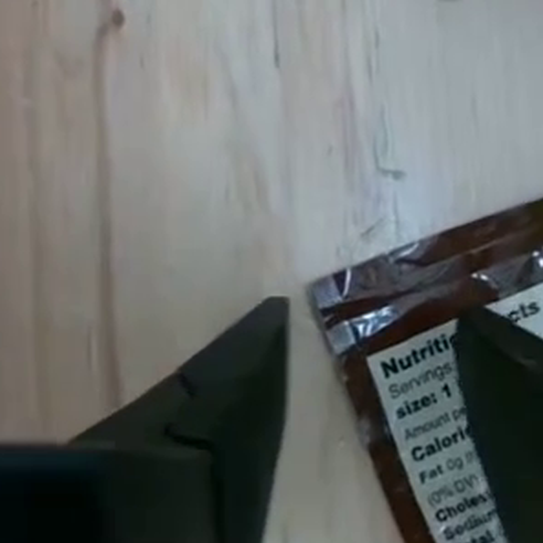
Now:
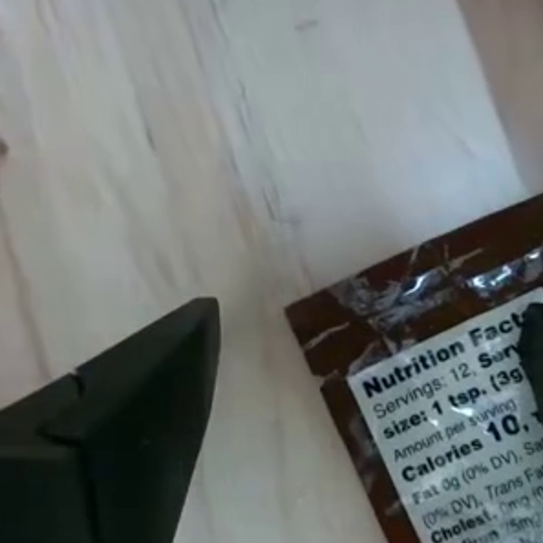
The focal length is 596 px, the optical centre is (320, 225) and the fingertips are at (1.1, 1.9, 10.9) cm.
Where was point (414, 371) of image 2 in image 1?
[428, 354]
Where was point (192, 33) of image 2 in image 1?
out of view
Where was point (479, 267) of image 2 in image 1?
[493, 259]
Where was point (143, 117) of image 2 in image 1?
[274, 31]
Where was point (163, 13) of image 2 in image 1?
out of view
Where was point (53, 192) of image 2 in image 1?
[160, 79]
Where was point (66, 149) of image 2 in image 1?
[185, 39]
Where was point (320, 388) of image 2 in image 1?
[341, 365]
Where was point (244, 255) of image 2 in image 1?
[342, 193]
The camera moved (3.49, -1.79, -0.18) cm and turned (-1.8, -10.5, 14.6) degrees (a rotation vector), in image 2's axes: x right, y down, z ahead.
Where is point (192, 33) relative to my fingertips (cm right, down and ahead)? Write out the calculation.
Same point in image 1: out of view, so can't triangulate
Estimated depth ≈ 11.0 cm
Right of the camera = (x − centre x) × depth ÷ focal length = (192 − 320) × 11.0 ÷ 596 = -2.4 cm
Down from the camera = (y − centre y) × depth ÷ focal length = (33 − 225) × 11.0 ÷ 596 = -3.5 cm
Offset = (right, down, depth) − fingertips = (-2.4, -3.5, 11.0) − (1.1, 1.9, 10.9) = (-3.5, -5.4, 0.1) cm
Between the fingers? no
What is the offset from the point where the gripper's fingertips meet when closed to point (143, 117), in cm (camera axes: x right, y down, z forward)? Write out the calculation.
Same point in image 1: (274, 31)
Lens distortion: small
Without the rotation = (274, 31) rotated by (1.8, 10.5, -14.6) degrees = (332, 15)
Parallax in x = 332 − 143 = 189 px
Pixels from centre = 332 − 320 = 12 px
Depth = (focal length × move right − pixels from centre × move ahead) ÷ parallax = (596 × 3.49 − 12 × (-0.18)) ÷ 189 = (2080.04 − (-2.16)) ÷ 189 = 2082.2 ÷ 189 = 11.0 cm
Right of the camera = (x − centre x) × depth ÷ focal length = (143 − 320) × 11.0 ÷ 596 = -3.3 cm
Down from the camera = (y − centre y) × depth ÷ focal length = (117 − 225) × 11.0 ÷ 596 = -2.0 cm
Offset = (right, down, depth) − fingertips = (-3.3, -2.0, 11.0) − (1.1, 1.9, 10.9) = (-4.4, -3.9, 0.1) cm
Between the fingers? no
